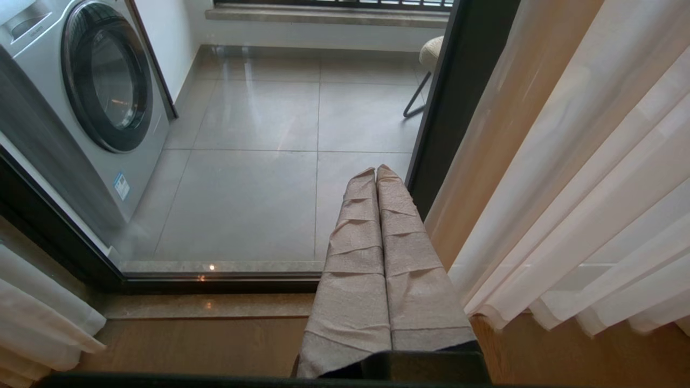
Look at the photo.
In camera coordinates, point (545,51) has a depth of 15.2 inches.
